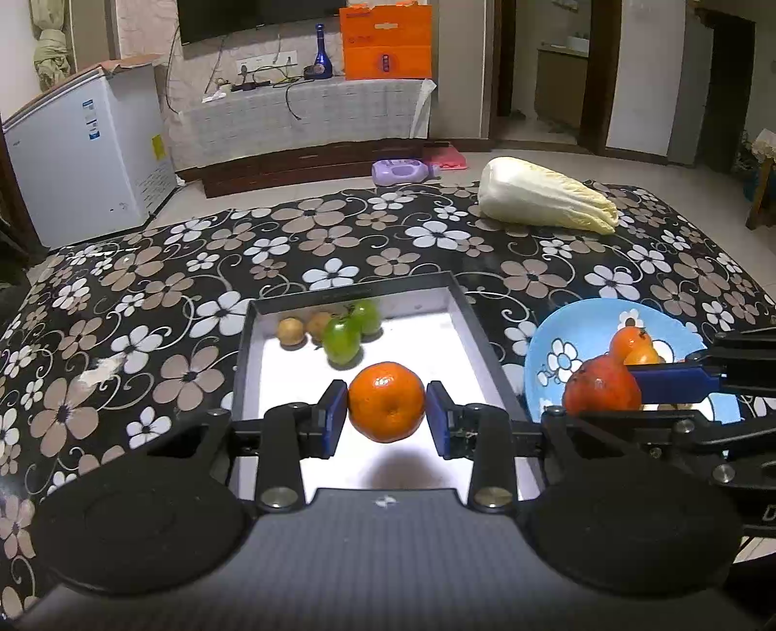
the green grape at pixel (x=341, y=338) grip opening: 1.1 inches
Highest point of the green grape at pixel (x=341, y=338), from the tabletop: 1.4 inches
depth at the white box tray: 12.2 inches
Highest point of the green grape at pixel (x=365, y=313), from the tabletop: 1.2 inches
